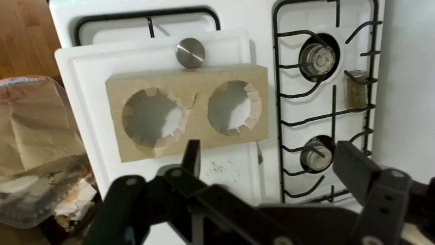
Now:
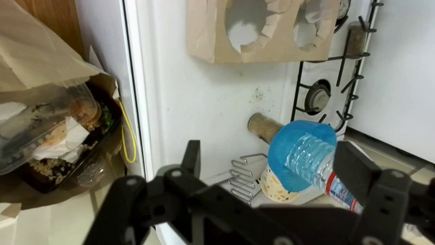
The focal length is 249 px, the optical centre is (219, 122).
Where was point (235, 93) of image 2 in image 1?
hidden
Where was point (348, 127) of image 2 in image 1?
hidden
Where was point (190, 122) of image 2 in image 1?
hidden
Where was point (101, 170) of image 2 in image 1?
hidden
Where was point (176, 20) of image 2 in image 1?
[110, 118]
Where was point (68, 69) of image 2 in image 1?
[64, 148]
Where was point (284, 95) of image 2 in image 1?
[252, 164]
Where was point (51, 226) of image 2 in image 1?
out of view
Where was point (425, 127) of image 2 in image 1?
out of view
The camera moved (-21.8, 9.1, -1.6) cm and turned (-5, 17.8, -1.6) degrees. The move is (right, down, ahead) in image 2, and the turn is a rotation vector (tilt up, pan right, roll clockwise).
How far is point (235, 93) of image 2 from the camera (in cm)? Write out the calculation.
Same point in image 1: hidden, so can't triangulate
Estimated depth ~ 42.3 cm
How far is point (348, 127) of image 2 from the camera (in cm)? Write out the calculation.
Same point in image 1: hidden, so can't triangulate
Estimated depth ~ 77.9 cm
